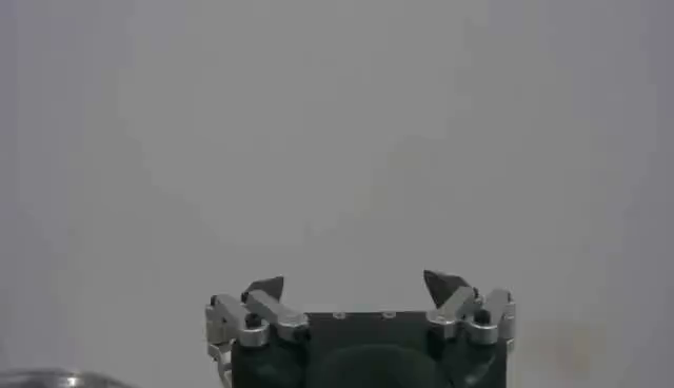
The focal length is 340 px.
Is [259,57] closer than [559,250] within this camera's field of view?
Yes

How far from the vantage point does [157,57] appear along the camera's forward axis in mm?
386

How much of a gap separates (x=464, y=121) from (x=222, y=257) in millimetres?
336

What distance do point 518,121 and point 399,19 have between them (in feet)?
0.620

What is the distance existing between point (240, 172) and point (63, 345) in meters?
0.298

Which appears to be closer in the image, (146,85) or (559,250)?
(146,85)

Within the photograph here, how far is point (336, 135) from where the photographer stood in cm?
41.2

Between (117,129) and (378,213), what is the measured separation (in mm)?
320

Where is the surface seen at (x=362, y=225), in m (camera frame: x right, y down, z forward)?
(0.029, 0.032, 0.425)

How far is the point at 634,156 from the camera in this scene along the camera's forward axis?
1.393 ft

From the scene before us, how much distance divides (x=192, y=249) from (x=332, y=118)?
22.9 centimetres

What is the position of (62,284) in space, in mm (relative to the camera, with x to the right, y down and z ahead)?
(-328, 101, 402)

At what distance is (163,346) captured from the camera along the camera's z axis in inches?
16.33

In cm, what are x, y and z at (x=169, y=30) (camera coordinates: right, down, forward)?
(-19.3, -19.1, 38.5)

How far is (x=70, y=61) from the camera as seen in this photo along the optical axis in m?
0.379

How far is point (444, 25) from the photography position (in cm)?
40.2

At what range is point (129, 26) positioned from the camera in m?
0.381

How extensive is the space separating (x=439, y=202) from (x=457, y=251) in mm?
68

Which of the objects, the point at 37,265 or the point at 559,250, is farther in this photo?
the point at 559,250

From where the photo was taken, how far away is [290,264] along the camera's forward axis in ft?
1.388

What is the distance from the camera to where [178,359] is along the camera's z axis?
0.417 meters
